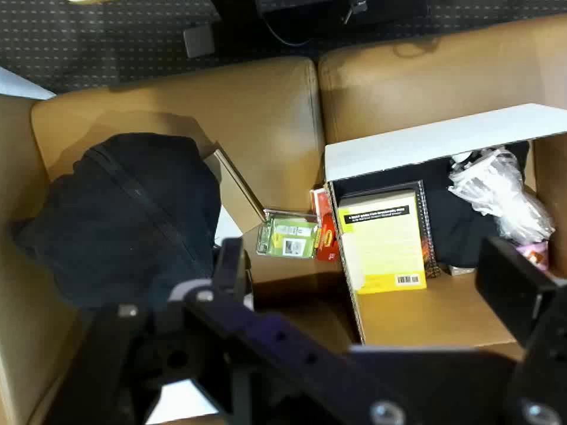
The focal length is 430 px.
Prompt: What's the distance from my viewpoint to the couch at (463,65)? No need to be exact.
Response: Roughly 81 centimetres.

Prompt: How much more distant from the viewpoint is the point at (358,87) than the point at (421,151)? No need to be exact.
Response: Roughly 18 centimetres.

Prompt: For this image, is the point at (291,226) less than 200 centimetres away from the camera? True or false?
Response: True.

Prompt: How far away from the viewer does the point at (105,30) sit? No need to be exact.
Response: Roughly 112 centimetres.

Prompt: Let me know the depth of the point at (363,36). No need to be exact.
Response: Roughly 107 centimetres.

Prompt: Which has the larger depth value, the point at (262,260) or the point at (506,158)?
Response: The point at (262,260).

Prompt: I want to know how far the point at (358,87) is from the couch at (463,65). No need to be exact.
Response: Roughly 20 centimetres.

